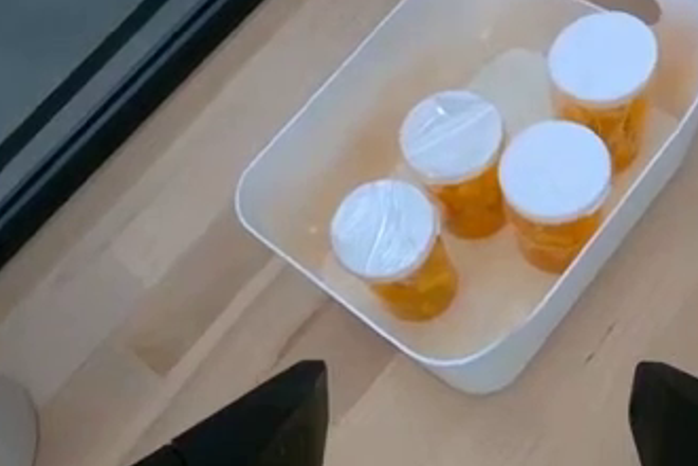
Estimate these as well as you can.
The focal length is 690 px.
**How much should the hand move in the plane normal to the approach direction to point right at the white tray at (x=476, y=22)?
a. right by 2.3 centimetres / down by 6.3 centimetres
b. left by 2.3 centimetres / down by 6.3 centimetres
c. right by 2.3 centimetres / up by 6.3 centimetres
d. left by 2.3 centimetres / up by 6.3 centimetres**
c

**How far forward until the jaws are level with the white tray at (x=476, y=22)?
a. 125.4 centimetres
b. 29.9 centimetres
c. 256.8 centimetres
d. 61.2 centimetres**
b

